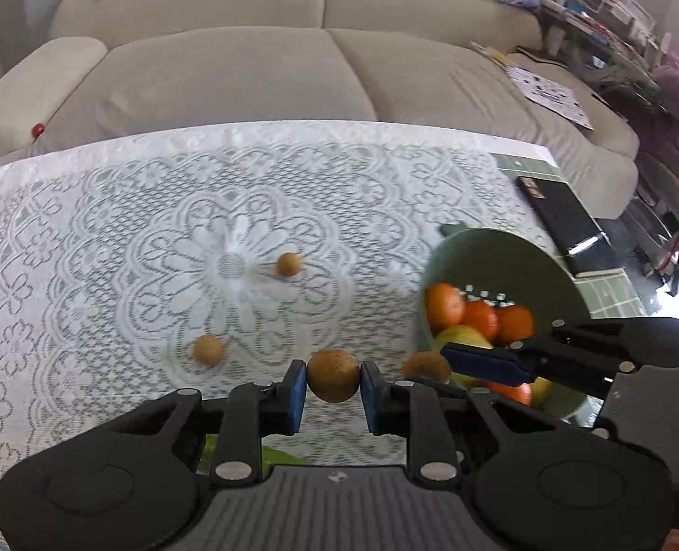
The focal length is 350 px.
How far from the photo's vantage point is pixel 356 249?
39.0 cm

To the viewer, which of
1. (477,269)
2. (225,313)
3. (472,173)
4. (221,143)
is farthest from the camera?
(472,173)

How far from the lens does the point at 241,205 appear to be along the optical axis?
1.326 feet

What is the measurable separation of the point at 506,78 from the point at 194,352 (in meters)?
1.092

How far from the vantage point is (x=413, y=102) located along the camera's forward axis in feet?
2.162

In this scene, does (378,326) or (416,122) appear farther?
(416,122)

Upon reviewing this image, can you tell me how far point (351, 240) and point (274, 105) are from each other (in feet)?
1.125

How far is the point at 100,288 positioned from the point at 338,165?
0.347 meters

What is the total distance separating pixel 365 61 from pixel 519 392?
0.816 meters

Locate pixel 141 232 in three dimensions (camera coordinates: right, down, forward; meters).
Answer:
(-0.233, -0.053, 0.361)

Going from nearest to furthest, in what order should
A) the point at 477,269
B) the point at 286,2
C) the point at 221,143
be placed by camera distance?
the point at 477,269, the point at 221,143, the point at 286,2

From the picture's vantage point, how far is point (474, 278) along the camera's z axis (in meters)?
0.362

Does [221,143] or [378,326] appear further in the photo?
[221,143]

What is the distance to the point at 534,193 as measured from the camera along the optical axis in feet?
1.664

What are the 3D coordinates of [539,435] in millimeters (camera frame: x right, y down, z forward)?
(44, 35, 62)

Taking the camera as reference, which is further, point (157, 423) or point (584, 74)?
point (584, 74)

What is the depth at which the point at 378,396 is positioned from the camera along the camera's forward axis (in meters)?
0.109

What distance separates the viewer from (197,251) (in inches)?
14.00

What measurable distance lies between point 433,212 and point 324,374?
0.354 metres

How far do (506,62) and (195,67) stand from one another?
3.205ft

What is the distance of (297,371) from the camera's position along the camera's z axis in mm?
136

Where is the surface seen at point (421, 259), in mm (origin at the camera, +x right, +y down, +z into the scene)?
(95, -19, 397)

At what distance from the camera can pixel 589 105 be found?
878mm
